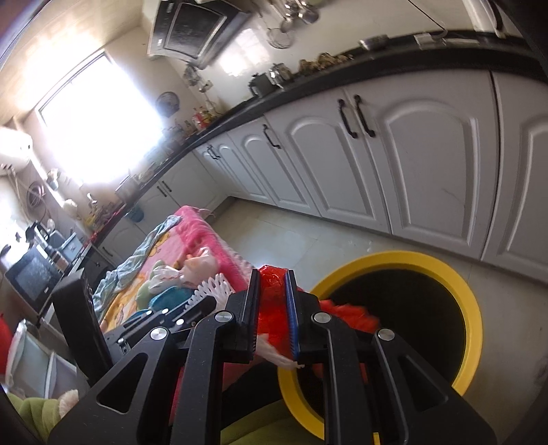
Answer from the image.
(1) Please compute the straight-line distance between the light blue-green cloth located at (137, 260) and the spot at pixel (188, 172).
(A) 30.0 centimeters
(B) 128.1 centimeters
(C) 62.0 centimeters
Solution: B
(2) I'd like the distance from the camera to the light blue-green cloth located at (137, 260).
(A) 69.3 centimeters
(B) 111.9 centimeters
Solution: A
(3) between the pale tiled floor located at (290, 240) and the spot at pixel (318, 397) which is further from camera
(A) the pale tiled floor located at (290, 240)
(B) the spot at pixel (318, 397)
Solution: A
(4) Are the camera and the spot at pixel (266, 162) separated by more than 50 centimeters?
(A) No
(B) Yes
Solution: B
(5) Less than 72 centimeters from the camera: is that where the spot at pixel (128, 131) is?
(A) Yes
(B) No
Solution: B
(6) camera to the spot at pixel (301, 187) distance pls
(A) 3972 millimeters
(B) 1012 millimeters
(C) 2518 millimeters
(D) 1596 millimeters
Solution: B
